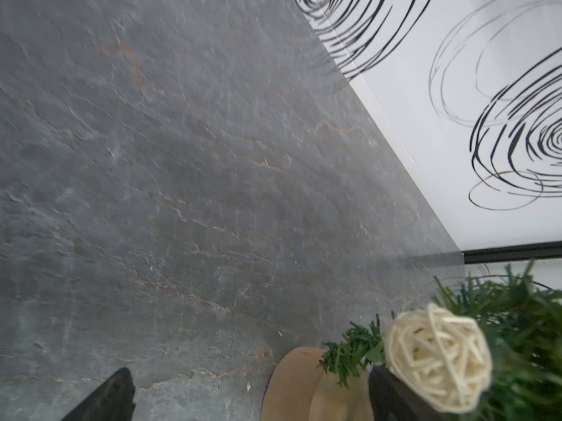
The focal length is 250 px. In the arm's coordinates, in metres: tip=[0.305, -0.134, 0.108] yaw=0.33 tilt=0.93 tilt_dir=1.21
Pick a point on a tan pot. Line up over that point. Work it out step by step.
Tan pot: pixel (308, 408)
Spot straight below the gripper: (152, 332)
Offset right in the picture: about 0.097 m
Offset up in the picture: about -0.053 m
Picture right, in the arm's axes = (cos(yaw), sin(yaw)) = (cos(0.33), sin(0.33)) = (0.946, 0.324)
Picture up, in the arm's axes = (-sin(yaw), cos(yaw)) = (-0.324, 0.946)
Move = offset right * picture right + offset up * picture up = 0.097 * (0.946, 0.324) + (-0.053) * (-0.324, 0.946) = (0.109, -0.019) m
Target = tip + move = (0.305, -0.134) + (0.109, -0.019) = (0.414, -0.153) m
Length of the move = sqrt(0.109^2 + (-0.019)^2) = 0.111 m
Lined up to begin with (within 0.02 m)? 0.111 >= 0.02, so no
